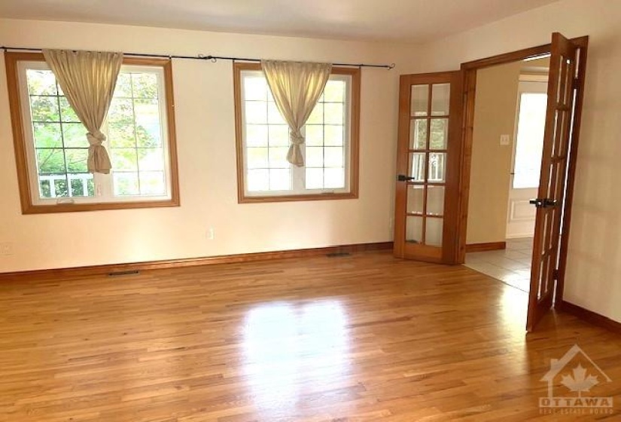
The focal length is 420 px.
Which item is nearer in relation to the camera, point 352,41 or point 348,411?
point 348,411

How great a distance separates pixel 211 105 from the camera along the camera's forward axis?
4578 millimetres

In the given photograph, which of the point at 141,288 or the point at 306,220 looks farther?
the point at 306,220

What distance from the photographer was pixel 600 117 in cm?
317

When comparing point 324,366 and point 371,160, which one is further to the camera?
point 371,160

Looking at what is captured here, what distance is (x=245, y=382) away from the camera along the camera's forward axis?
2.49 m

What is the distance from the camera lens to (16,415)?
2199 mm

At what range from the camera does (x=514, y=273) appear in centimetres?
451

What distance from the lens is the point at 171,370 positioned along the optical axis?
8.62ft

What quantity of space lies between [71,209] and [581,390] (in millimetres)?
4548

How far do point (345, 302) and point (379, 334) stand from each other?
0.65 m

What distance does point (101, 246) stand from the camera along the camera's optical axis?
450cm

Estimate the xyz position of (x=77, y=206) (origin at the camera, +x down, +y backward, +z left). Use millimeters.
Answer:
(-42, -4352, 2394)

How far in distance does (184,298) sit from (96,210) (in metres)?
1.46

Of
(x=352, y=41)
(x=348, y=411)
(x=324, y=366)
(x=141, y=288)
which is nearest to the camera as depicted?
(x=348, y=411)

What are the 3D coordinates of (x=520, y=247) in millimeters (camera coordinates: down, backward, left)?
(478, -5559, -2752)

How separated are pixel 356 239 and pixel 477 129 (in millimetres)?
1991

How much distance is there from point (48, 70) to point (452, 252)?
15.1 feet

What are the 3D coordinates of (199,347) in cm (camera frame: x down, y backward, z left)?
(94, -292, 77)

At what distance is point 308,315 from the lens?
3455 mm

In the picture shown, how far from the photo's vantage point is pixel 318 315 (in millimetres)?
3457

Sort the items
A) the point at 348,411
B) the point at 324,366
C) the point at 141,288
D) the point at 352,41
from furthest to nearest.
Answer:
the point at 352,41 → the point at 141,288 → the point at 324,366 → the point at 348,411

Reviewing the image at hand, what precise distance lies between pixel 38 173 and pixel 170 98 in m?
1.51
